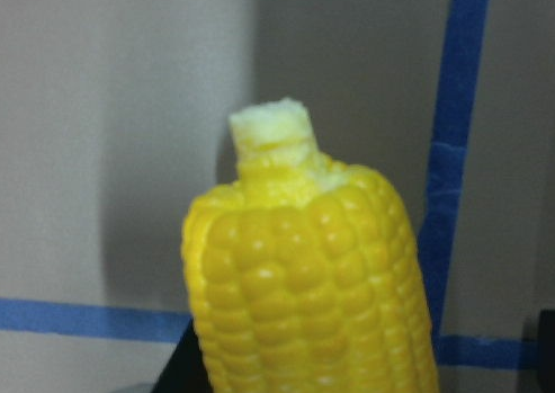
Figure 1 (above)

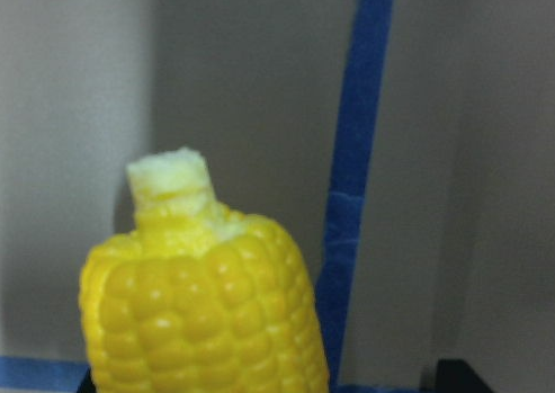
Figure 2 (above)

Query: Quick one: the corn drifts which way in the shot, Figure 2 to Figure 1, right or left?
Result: Right.
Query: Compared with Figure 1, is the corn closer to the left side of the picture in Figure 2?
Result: Yes.
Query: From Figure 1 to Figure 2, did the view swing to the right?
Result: Yes.
